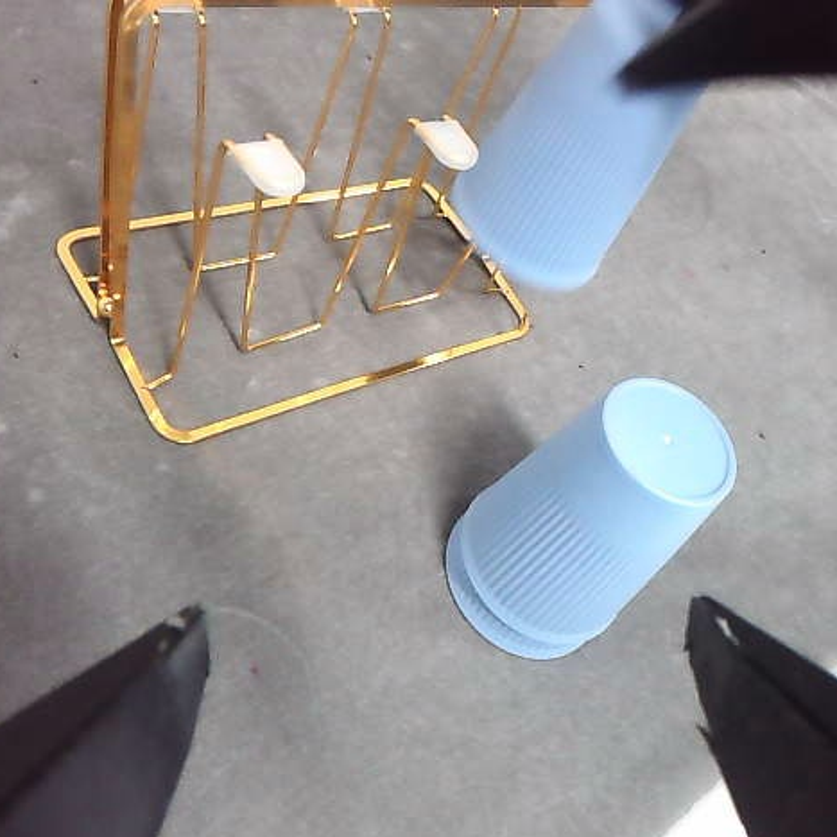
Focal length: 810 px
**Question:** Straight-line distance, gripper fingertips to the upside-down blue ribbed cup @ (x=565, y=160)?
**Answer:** 171 mm

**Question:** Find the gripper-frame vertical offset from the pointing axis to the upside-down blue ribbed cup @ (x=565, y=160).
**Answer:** up: 61 mm

